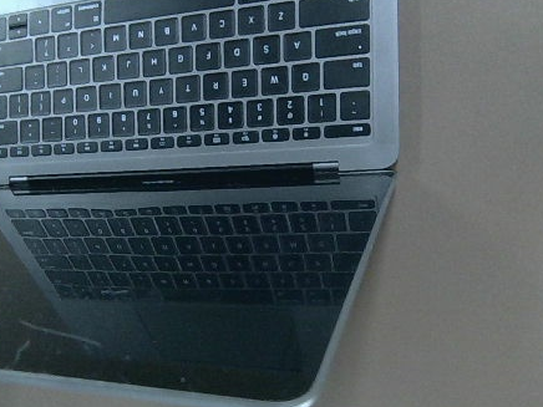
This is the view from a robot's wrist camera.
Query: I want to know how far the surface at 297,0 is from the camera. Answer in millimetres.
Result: 340 mm
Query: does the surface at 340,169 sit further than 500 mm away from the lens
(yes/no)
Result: no
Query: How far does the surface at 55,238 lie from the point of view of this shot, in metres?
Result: 0.281 m
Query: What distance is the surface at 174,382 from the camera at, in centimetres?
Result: 15.1 cm
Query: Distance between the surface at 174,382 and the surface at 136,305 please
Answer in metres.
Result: 0.054 m
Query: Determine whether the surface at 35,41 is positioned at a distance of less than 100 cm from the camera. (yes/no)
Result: yes
